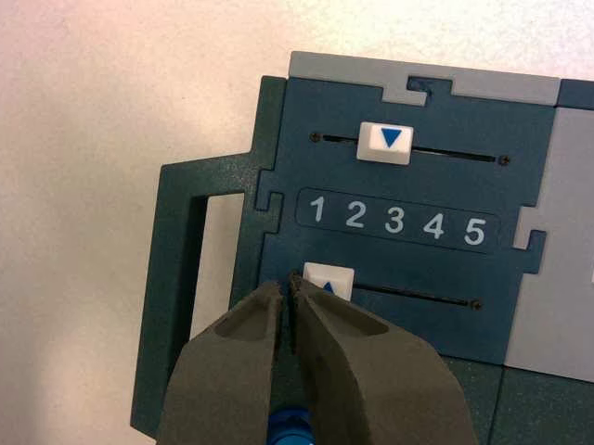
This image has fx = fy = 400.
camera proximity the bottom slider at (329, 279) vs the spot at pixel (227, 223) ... bottom slider at (329, 279)
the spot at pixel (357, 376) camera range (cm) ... 7.4
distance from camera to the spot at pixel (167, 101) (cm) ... 24.7
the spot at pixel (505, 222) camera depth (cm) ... 15.7
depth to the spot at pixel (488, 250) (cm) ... 15.8
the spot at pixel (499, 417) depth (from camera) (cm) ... 16.1
